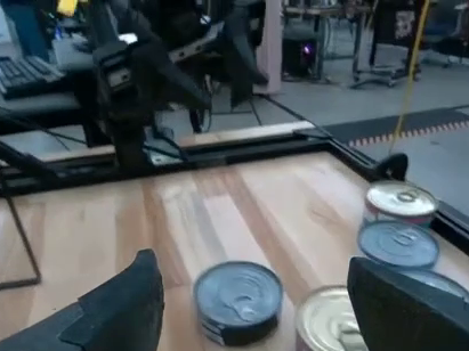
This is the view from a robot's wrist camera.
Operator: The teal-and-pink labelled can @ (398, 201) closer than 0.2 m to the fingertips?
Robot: no
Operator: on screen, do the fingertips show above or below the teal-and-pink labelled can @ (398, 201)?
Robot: below
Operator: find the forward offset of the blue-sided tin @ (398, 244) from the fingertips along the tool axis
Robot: around 0.268 m
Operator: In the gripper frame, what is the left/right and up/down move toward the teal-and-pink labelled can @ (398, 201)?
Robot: right: 0.209 m; down: 0.102 m
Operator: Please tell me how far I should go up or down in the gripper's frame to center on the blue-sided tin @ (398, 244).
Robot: down: 0.125 m
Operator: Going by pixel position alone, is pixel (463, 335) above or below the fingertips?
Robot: below
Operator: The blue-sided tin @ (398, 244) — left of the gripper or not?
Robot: no
